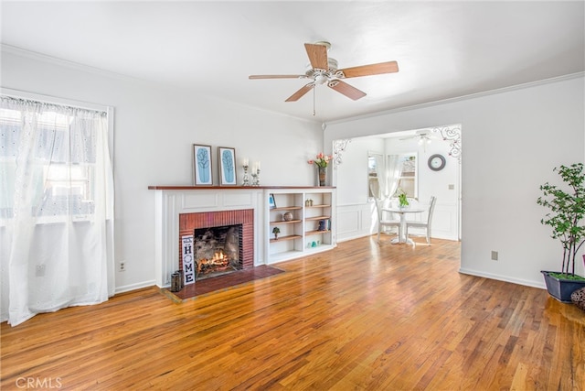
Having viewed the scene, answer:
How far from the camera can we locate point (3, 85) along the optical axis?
9.38 feet

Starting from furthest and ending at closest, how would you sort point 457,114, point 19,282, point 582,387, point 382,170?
1. point 382,170
2. point 457,114
3. point 19,282
4. point 582,387

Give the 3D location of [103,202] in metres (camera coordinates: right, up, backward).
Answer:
(-2.21, -0.09, -3.40)

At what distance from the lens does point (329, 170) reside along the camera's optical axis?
6.44 metres

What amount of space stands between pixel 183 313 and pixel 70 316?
114 centimetres

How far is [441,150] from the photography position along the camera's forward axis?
7.32m

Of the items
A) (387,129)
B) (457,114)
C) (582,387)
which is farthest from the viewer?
(387,129)

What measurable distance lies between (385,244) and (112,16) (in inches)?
240

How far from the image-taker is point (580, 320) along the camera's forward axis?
2852mm

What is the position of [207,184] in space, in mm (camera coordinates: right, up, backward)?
(-1282, 165, -4355)

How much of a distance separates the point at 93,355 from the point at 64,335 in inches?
22.3

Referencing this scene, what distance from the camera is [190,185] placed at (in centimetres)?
425

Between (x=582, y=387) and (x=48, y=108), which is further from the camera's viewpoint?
(x=48, y=108)

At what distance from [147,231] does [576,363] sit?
444cm

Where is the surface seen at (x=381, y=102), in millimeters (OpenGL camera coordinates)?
(1439, 1505, -4688)

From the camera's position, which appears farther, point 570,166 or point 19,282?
point 570,166

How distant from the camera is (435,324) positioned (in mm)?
2791

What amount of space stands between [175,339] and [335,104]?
4.00m

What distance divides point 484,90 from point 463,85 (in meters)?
0.46

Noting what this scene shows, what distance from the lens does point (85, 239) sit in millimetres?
3328

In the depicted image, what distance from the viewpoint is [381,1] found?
209 cm

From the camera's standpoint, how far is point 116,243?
11.8ft

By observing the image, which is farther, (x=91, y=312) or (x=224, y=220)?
(x=224, y=220)
